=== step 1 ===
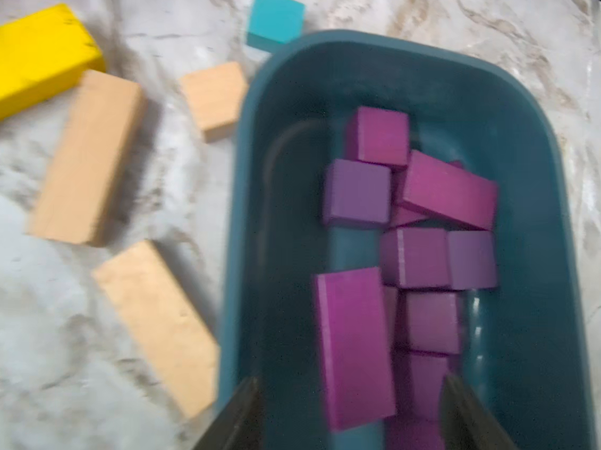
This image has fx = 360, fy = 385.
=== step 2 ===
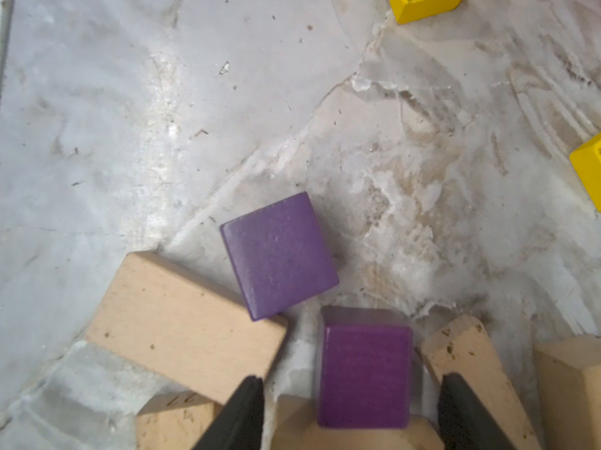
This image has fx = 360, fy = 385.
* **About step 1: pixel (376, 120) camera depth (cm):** 19
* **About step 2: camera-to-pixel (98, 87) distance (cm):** 15
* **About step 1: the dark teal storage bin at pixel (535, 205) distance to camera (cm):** 18
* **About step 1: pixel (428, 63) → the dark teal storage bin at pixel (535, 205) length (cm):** 9
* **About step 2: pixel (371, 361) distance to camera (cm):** 12
